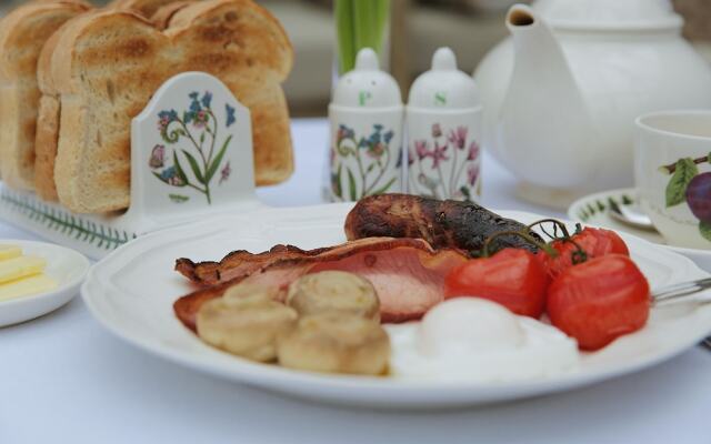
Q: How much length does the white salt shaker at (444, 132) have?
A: 0.090 m
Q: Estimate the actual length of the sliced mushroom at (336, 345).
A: 0.044 m
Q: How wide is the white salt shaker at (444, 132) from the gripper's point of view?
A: 0.043 m
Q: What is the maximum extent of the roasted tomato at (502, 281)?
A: 0.044 m
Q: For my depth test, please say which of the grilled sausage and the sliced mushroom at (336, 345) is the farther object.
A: the grilled sausage
